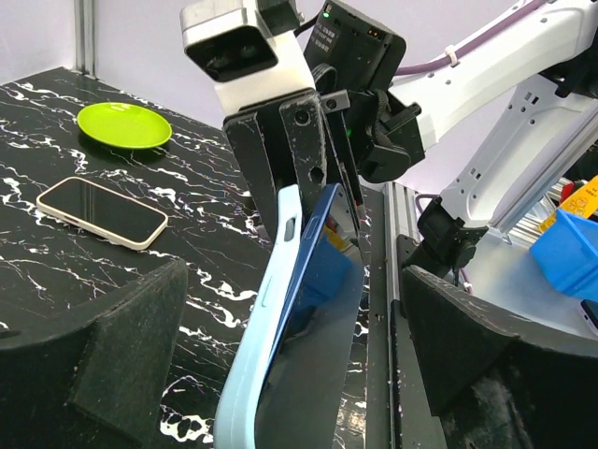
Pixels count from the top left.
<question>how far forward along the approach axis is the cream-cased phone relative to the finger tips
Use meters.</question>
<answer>0.243 m.</answer>
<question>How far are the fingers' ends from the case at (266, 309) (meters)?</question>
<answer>0.028 m.</answer>
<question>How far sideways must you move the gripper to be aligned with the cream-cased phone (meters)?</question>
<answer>Left: 0.261 m.</answer>
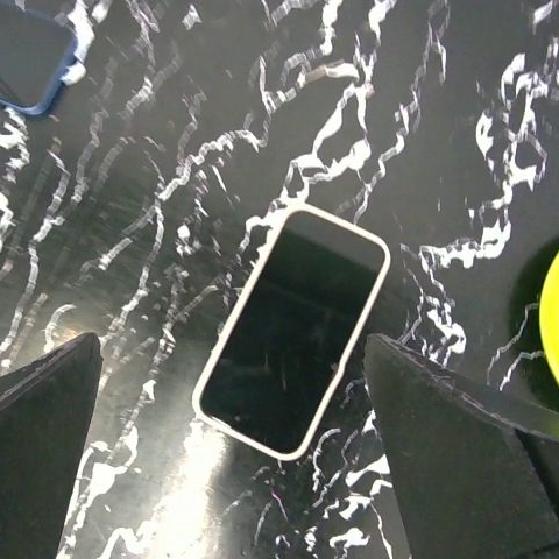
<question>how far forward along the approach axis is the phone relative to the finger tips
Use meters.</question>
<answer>0.080 m.</answer>
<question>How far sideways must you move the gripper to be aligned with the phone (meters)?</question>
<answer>Right: 0.038 m.</answer>
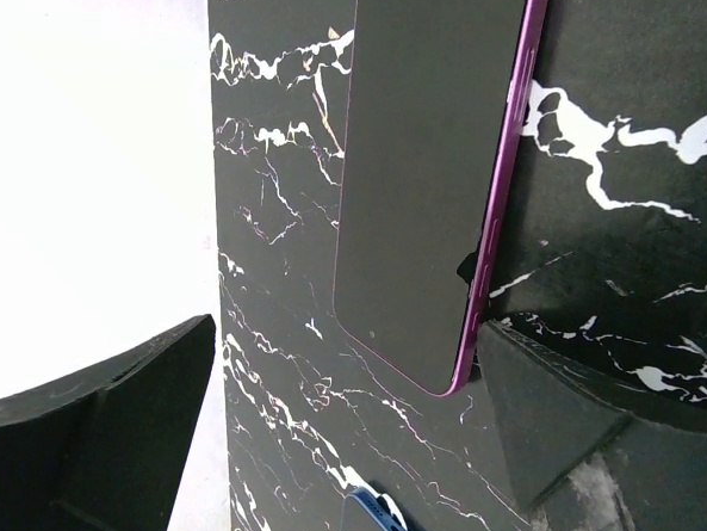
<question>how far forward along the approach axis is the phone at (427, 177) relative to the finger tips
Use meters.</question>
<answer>0.040 m.</answer>
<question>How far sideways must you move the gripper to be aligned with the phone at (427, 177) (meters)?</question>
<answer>Right: 0.027 m.</answer>
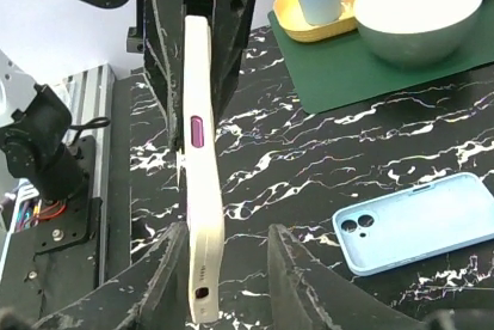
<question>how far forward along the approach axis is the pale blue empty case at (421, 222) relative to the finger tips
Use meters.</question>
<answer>0.171 m.</answer>
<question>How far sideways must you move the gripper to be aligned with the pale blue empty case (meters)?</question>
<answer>Right: 0.185 m.</answer>
